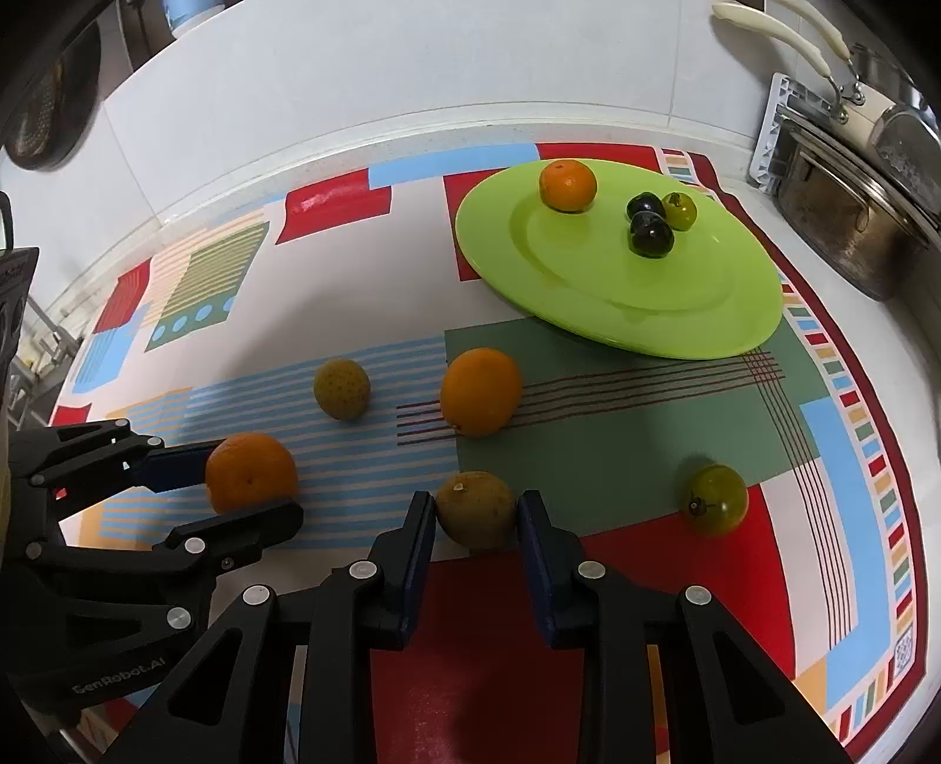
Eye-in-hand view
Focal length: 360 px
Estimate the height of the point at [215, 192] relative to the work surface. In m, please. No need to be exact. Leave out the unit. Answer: 0.05
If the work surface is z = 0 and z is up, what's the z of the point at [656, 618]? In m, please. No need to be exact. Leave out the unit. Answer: 0.05
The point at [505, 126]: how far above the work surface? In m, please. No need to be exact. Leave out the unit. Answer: 0.04
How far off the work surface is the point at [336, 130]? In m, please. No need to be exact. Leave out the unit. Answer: 0.06
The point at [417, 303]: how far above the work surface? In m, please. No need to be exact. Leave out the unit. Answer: 0.00
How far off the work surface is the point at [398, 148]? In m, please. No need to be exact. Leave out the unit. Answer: 0.03
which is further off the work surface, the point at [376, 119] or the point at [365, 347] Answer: point at [376, 119]
